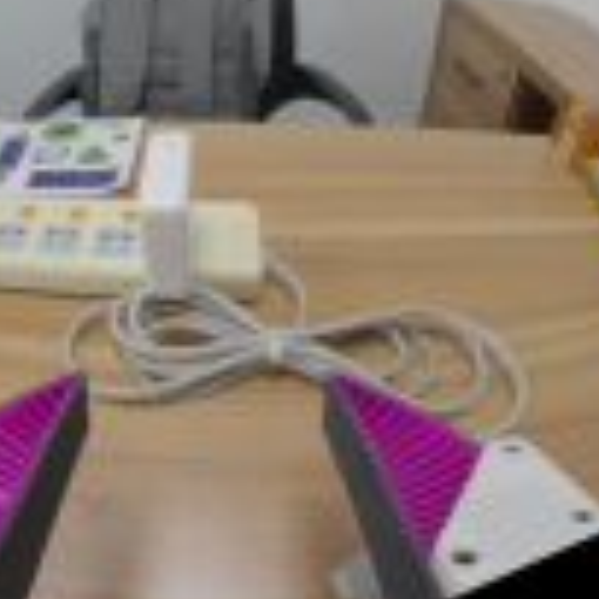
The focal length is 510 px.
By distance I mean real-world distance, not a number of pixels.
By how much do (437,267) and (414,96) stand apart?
1.533 metres

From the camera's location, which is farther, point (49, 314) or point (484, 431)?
point (49, 314)

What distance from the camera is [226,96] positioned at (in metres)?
0.859

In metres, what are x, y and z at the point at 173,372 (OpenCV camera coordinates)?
(-0.073, 0.045, 0.297)

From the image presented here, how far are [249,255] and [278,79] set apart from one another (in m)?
0.778

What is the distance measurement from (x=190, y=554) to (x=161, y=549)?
0.015 meters

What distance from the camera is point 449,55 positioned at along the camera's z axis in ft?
3.794

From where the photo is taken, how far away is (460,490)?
103 mm

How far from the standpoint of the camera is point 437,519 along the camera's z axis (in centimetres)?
9.6

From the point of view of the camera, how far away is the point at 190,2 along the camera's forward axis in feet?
2.552

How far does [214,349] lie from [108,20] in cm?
74.7

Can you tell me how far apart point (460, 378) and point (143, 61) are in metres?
0.737

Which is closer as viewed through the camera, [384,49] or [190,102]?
[190,102]

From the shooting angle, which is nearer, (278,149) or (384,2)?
(278,149)

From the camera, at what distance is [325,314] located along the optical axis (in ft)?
1.204

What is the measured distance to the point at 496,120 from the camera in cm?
98.4

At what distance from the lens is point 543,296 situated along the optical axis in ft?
1.315

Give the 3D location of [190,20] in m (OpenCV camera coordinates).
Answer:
(-0.180, -0.481, 0.784)

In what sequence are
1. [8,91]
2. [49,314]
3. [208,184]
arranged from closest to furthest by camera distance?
[49,314]
[208,184]
[8,91]

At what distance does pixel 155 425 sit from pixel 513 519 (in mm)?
239

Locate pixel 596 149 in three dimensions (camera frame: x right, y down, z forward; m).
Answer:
(0.371, -0.155, 0.532)

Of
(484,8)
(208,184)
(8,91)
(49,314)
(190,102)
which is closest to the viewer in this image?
(49,314)

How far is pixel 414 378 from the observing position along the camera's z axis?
33.4 centimetres
